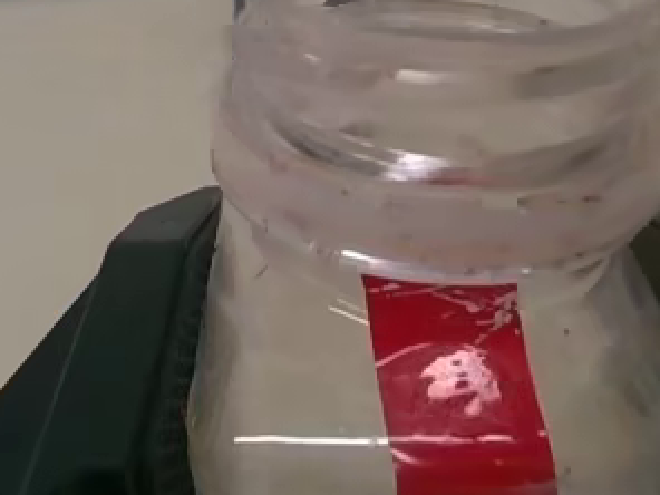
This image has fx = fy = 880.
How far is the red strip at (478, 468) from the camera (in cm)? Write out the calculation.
True span: about 1.1 cm
Endpoints: (397, 478), (552, 460)
Span in pixels = sqrt((552 - 397)^2 + (478 - 460)^2) = 156 px
Depth = focal length * true span / span in pixels = 880 * 1.1 / 156 = 6.2 cm
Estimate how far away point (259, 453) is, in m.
0.064
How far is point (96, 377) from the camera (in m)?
0.066
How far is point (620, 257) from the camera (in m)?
0.076
